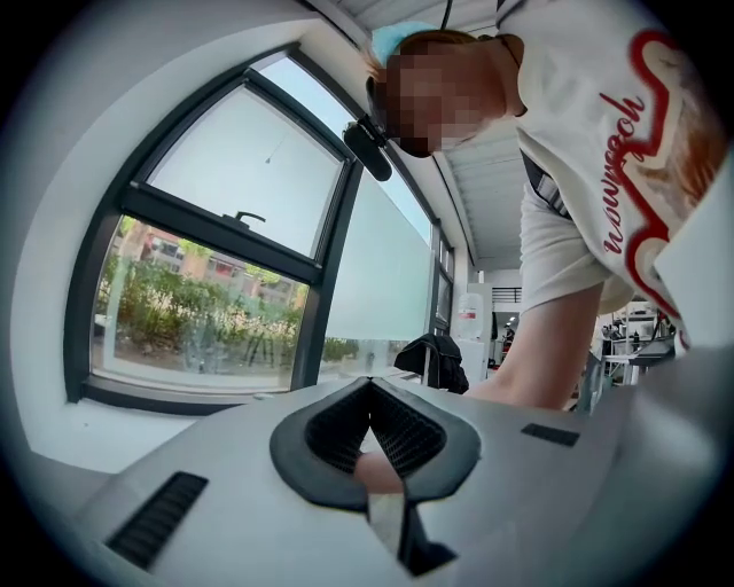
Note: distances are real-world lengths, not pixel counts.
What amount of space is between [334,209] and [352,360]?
95.6 cm

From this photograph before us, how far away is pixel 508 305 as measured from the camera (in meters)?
4.336

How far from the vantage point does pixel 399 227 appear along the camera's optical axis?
63.45 inches

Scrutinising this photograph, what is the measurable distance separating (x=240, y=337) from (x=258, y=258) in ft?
1.127

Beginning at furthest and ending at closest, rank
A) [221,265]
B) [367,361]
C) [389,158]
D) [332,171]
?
[389,158] → [367,361] → [332,171] → [221,265]

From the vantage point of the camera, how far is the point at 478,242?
3.396 m

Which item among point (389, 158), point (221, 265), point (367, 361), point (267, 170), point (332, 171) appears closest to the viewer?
point (221, 265)

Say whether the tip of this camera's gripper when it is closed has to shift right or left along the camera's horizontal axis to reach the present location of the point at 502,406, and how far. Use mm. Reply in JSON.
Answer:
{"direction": "right", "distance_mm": 52}

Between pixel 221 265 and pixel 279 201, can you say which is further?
pixel 279 201

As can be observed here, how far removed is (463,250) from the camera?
3143 mm

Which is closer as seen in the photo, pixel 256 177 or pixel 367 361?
pixel 256 177

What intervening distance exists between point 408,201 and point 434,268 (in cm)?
98.4

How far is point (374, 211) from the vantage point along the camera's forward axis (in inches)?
50.64

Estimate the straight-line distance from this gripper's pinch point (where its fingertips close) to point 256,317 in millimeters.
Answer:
755

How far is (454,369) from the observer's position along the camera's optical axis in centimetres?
96.8

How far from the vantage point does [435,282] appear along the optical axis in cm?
230.0

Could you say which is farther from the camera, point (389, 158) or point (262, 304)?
point (389, 158)

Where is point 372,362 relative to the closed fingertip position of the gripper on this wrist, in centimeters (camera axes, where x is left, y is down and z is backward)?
(-1.4, 48.8, -117.3)

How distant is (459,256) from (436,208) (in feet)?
4.251

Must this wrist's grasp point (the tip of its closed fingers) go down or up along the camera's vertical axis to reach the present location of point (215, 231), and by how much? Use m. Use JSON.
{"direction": "up", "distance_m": 0.280}

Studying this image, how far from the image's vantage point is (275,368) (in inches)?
28.88

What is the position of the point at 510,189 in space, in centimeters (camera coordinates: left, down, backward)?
(-206.5, -151.8, -185.9)

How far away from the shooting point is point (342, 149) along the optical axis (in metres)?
0.911

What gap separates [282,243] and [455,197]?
8.048ft

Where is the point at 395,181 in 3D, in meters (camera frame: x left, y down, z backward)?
(-0.271, -1.178, -1.611)

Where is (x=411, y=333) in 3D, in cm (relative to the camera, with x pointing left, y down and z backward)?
(-45.3, 42.9, -180.5)

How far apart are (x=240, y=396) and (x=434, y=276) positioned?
2363 millimetres
